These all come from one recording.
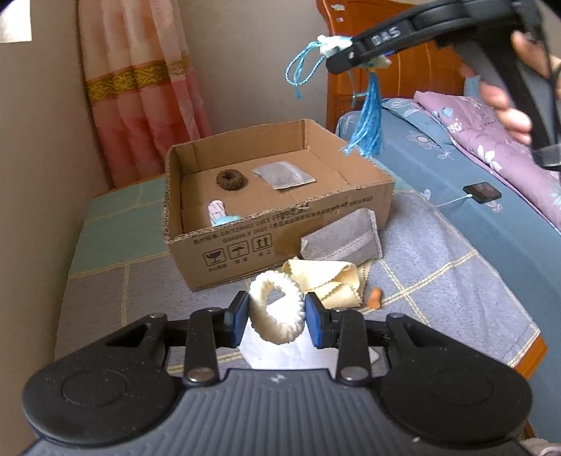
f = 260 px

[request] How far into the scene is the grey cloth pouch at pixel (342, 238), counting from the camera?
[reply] The depth is 26.8 cm.
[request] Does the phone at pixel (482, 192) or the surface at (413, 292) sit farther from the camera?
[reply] The phone at pixel (482, 192) is further.
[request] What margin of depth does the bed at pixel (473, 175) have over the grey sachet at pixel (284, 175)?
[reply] Close to 29.3 cm.
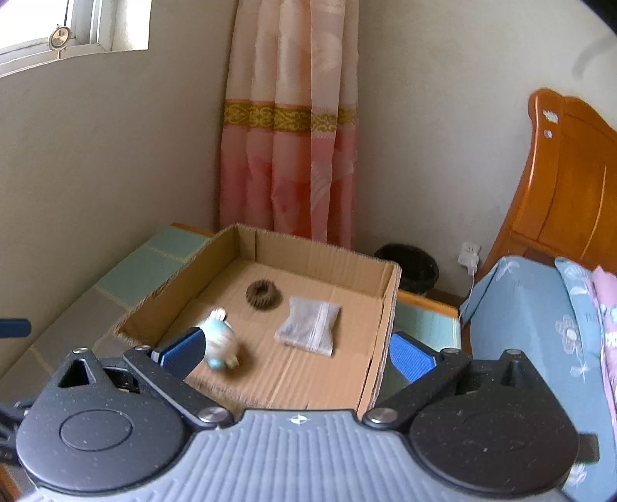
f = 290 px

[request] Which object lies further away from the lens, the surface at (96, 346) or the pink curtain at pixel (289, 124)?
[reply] The pink curtain at pixel (289, 124).
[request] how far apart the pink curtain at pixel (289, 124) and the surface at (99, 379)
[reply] About 66.4 cm, straight-line.
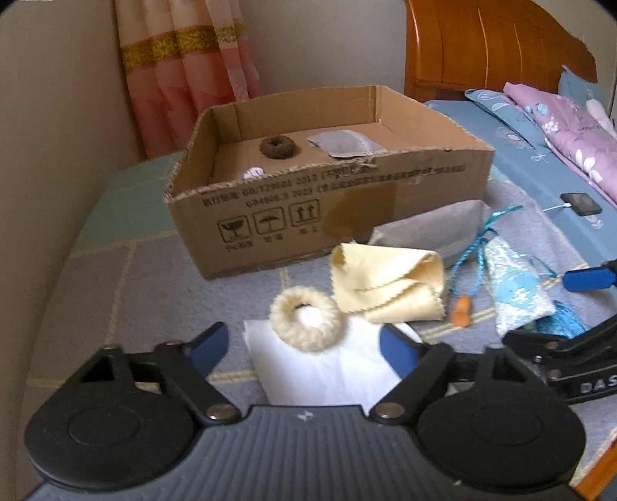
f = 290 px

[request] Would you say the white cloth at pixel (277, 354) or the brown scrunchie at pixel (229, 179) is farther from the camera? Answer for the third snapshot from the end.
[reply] It's the brown scrunchie.
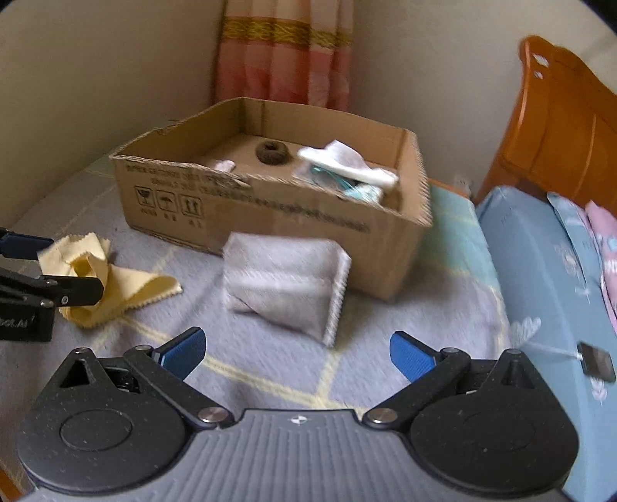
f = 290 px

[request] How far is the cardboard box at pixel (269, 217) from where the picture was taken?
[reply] Its depth is about 18.9 cm.
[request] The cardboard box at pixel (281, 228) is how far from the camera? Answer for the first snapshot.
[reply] I'd say 25.4 cm.
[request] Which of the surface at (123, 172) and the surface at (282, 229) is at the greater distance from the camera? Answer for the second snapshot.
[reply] The farther one is the surface at (282, 229).
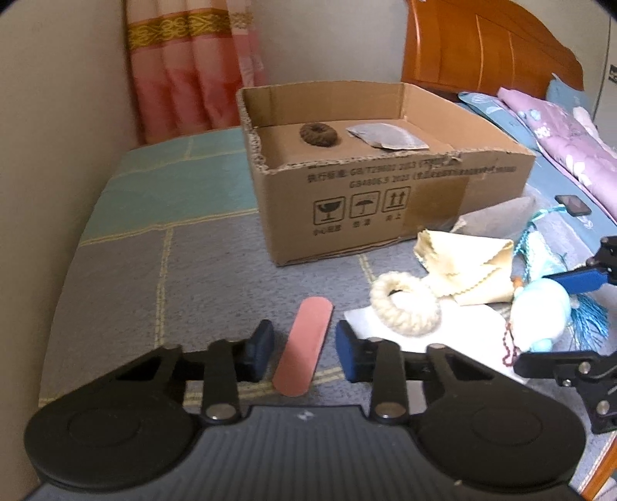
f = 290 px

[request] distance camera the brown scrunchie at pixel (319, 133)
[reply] Estimated at 30.3 cm.
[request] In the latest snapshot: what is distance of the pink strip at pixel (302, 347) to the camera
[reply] That's 16.2 cm.
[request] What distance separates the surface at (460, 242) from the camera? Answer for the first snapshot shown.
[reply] Close to 30.7 cm.
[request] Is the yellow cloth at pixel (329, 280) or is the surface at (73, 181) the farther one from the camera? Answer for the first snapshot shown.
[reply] The surface at (73, 181), by depth.
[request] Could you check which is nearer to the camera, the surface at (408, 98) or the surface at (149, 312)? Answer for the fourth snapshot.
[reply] Should be the surface at (149, 312).
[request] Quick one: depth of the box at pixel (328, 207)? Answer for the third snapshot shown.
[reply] Depth: 19.4 cm.
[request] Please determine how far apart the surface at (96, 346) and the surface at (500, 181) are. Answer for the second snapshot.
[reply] About 122.2 cm, straight-line.
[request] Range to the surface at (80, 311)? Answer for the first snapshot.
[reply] Depth: 24.4 cm.
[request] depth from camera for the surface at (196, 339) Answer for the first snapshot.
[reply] The surface at (196, 339) sits about 7.7 cm away.
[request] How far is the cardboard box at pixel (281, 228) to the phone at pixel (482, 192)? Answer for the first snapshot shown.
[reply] Looks like 70.5 cm.
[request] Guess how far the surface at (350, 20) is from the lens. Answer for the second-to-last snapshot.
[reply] That's 58.1 cm.
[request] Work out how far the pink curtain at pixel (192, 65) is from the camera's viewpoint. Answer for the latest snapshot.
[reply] Depth: 49.1 cm.
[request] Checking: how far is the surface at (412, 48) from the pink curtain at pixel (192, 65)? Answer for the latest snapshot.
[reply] Estimated: 80.9 cm.
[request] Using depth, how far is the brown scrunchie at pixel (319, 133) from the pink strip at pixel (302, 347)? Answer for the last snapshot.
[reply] ~23.9 cm
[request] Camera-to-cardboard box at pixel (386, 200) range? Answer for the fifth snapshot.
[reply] The depth is 18.2 cm.
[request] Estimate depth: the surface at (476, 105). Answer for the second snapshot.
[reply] The surface at (476, 105) sits about 73.5 cm away.
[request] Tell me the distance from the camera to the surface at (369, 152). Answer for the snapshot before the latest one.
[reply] Looks like 37.3 cm.
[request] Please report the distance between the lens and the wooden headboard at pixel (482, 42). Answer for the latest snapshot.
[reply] The camera is 79.2 cm from the wooden headboard at pixel (482, 42).
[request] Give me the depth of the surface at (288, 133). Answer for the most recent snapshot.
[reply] 33.6 cm.
